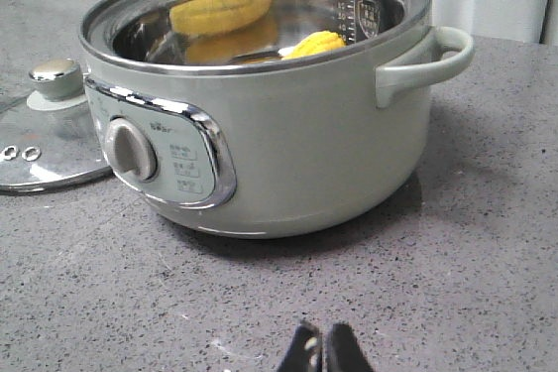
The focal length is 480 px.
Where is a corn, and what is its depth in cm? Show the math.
Pixel: (196, 17)
Opposite edges: (170, 17), (259, 17)
Size in pixels = 259 - 170 = 89 px
Actual size ≈ 8.1 cm
Distance = focal length · actual size / size in pixels = 480 · 8.1 / 89 = 43.7 cm
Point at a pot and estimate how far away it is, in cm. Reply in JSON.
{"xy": [248, 143], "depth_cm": 27.8}
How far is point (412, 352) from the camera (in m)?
0.273
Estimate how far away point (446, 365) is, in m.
0.265
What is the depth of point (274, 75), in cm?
25.7
